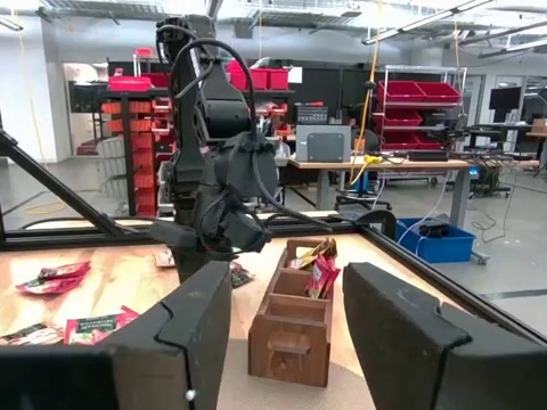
1. Along the line the hand is pointing, how far ahead of the fingertips does the wooden tray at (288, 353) lie?
0.192 m ahead.
2. Work out how far left or right the wooden tray is from the claw.
0.027 m to the right, roughly.
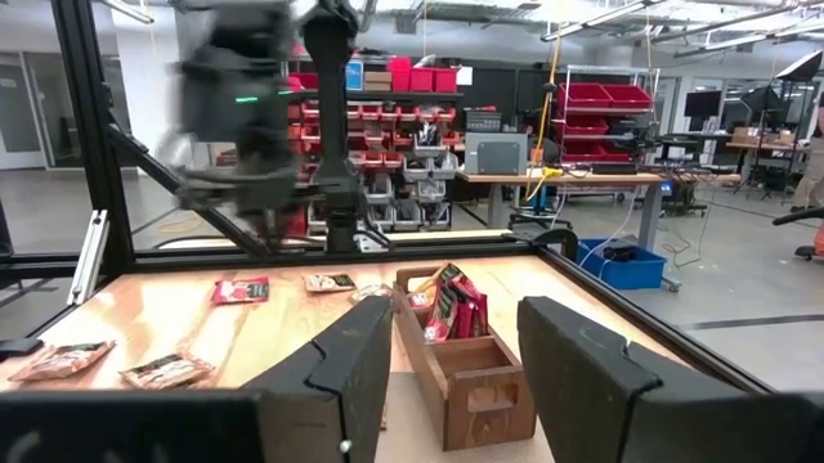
3. Along the line the hand is pointing, how far ahead of the fingertips does the wooden tray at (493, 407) lie?
0.163 m ahead.
4. Work out how far left or right the wooden tray is from the claw.
0.053 m to the right, roughly.
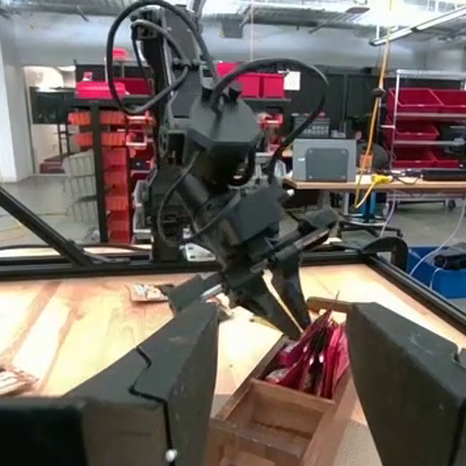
5. Along the line the hand is pointing, how far ahead of the fingertips does the wooden tray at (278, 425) lie?
0.173 m ahead.
